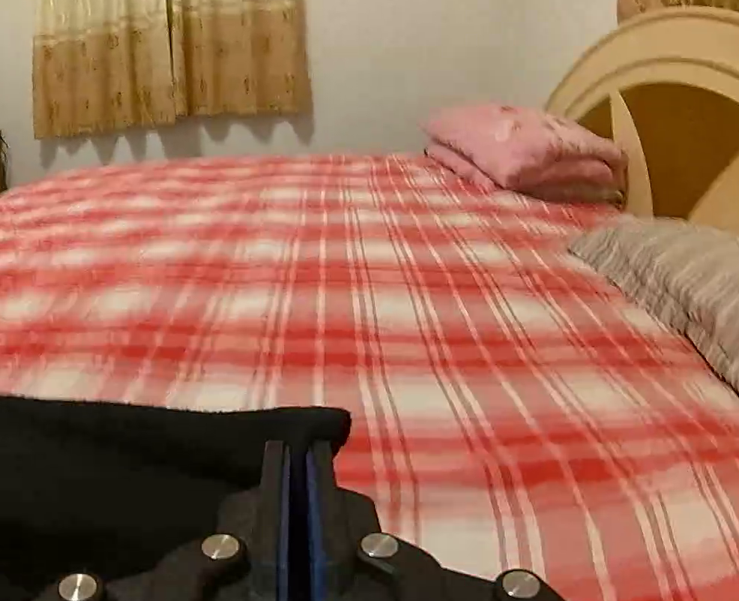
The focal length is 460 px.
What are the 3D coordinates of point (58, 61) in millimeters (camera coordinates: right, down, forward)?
(-1574, -1335, 1799)

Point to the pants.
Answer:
(0, 462)

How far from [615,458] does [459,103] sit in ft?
7.159

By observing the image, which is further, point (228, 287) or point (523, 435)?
point (228, 287)

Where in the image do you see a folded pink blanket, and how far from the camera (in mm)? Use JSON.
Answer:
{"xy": [527, 149], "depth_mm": 1007}

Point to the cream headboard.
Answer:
(683, 88)

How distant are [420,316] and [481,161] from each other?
2.370 ft

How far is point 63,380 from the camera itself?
0.360 meters

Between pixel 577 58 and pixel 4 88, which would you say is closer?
pixel 577 58

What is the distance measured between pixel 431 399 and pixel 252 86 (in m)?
2.081

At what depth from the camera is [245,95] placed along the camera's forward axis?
2.034m

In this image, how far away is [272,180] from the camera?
43.01 inches

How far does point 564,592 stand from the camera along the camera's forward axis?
7.44 inches

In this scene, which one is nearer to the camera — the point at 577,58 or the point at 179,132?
the point at 577,58

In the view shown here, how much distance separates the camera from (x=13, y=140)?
6.520 ft

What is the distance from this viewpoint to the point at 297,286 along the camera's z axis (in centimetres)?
55.7

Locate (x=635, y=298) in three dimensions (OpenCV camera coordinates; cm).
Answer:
(38.0, -1.0, 57.3)

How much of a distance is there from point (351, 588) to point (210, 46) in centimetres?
235.7

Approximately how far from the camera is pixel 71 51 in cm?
178.8

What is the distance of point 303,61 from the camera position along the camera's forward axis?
201.1 centimetres
